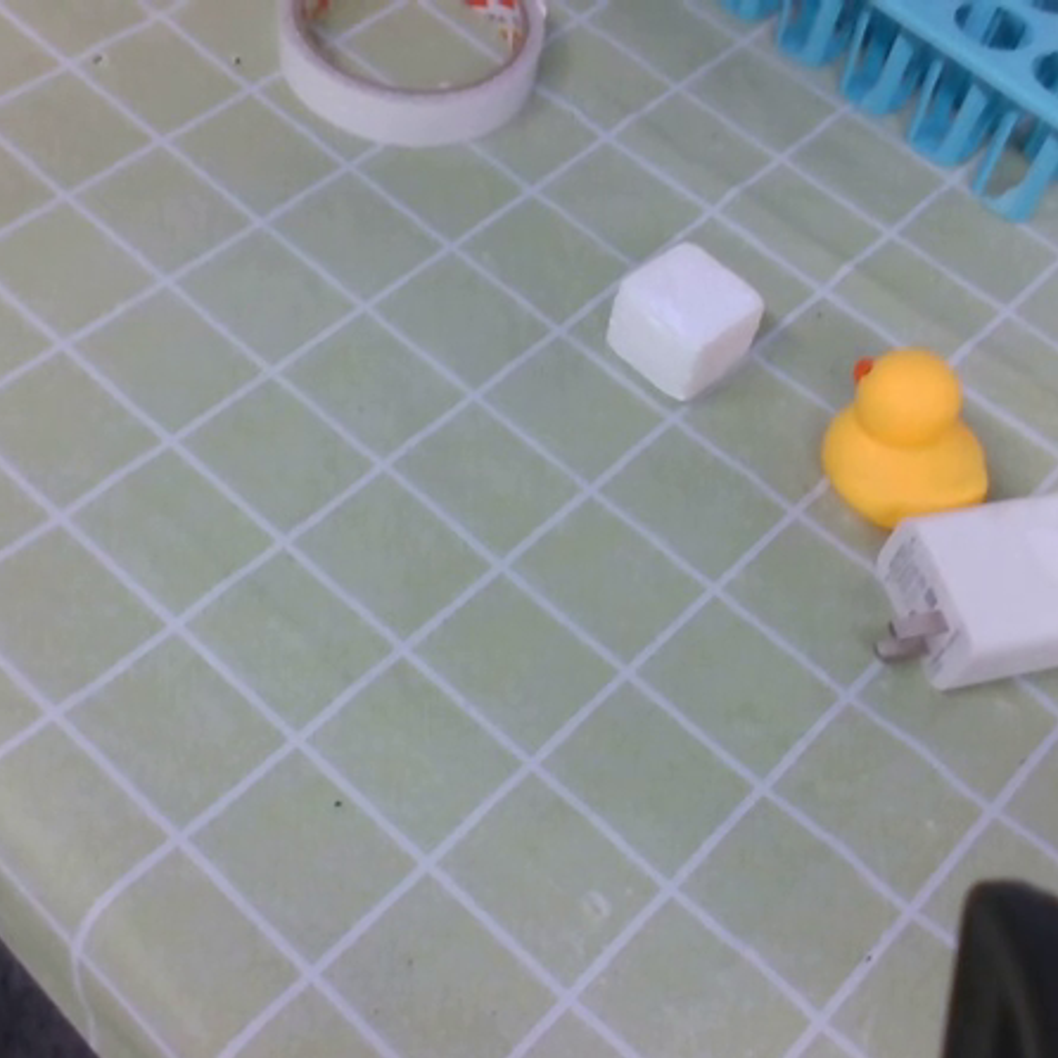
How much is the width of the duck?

4.1 cm.

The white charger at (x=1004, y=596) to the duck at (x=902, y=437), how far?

5.8 cm.

